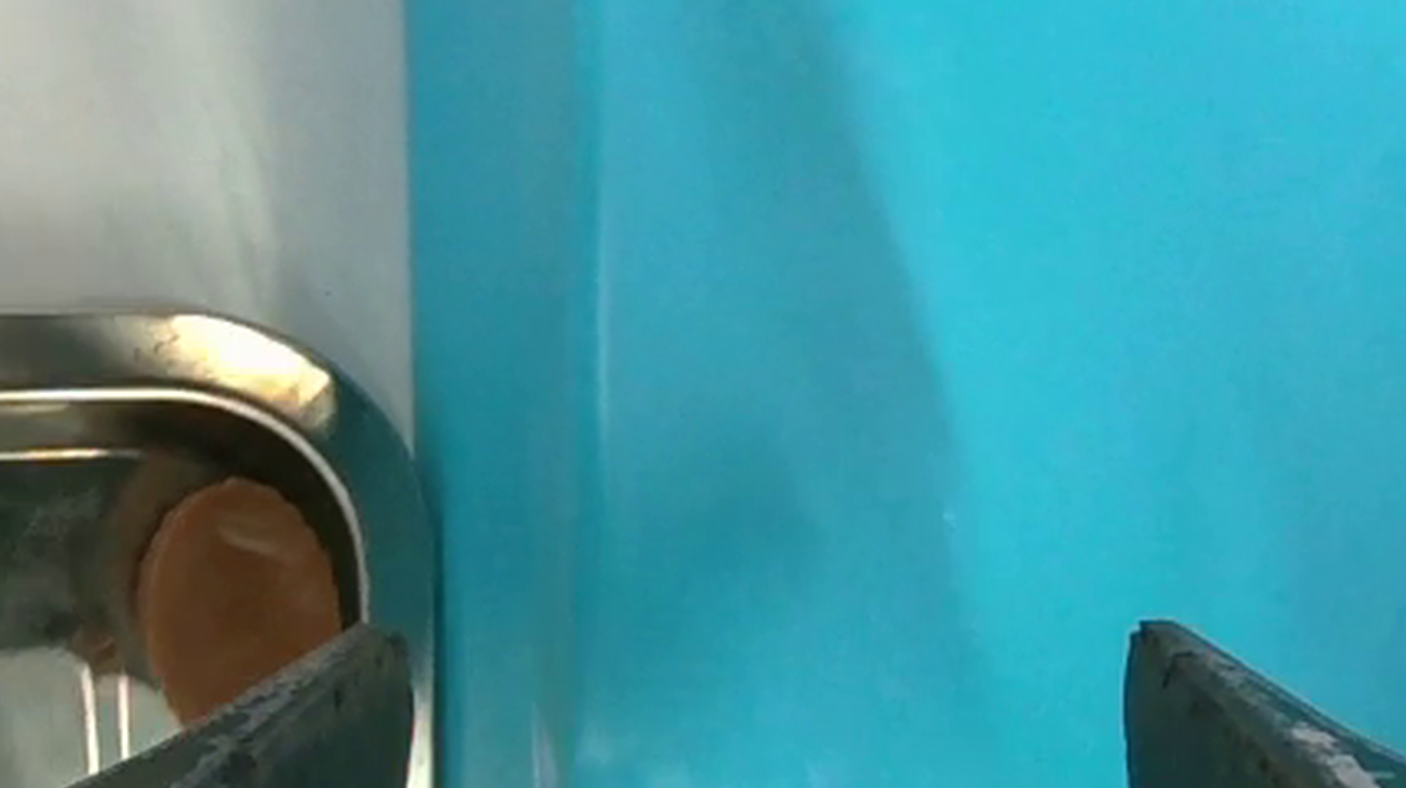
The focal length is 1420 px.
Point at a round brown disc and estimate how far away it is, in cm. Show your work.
Position in the image: (241, 595)
Opposite edges: (146, 638), (314, 534)
Span in pixels = √((314 − 146)² + (638 − 534)²) = 198 px
Actual span ≈ 2.4 cm
Depth = focal length × actual span / span in pixels = 1420 × 2.4 / 198 = 17.2 cm
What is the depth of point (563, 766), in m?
0.165
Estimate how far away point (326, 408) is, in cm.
19.2
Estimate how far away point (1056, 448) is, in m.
0.192
